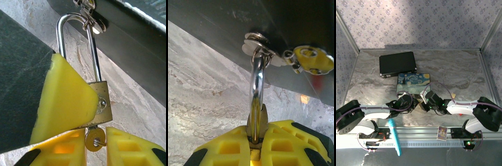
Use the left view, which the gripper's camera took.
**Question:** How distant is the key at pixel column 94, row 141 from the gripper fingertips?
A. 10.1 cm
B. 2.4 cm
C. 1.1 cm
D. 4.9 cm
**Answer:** C.

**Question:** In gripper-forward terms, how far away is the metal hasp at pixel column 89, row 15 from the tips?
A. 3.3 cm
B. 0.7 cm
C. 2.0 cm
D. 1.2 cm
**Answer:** A.

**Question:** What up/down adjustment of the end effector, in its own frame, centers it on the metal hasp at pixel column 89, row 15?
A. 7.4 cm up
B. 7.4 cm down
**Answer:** A.

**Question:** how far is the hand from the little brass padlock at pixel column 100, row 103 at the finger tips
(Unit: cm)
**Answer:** 2.5 cm

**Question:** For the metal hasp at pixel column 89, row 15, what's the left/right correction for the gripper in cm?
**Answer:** 0.5 cm left

